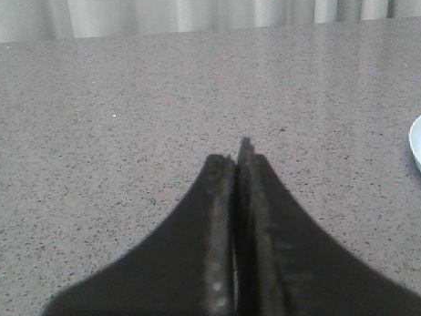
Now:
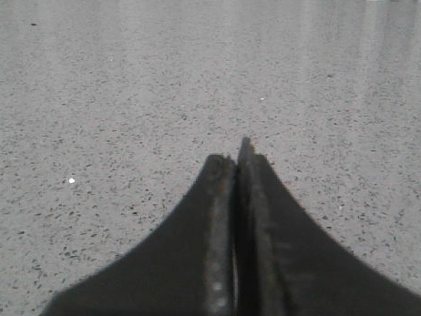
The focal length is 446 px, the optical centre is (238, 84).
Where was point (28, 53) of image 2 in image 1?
out of view
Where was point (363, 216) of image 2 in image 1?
hidden
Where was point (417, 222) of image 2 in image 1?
hidden
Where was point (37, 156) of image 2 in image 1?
[23, 265]
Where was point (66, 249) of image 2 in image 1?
out of view
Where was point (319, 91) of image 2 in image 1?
[273, 147]
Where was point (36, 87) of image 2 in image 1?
[11, 180]
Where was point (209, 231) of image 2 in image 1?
on the gripper
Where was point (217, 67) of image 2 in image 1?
[179, 129]
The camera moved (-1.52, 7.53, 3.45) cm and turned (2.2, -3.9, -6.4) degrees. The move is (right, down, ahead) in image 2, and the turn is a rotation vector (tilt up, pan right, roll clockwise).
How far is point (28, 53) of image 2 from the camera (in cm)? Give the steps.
In image 1: out of view, so can't triangulate
Depth ~ 44.7 cm
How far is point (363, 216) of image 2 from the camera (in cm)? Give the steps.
In image 1: hidden, so can't triangulate
Depth ~ 23.7 cm
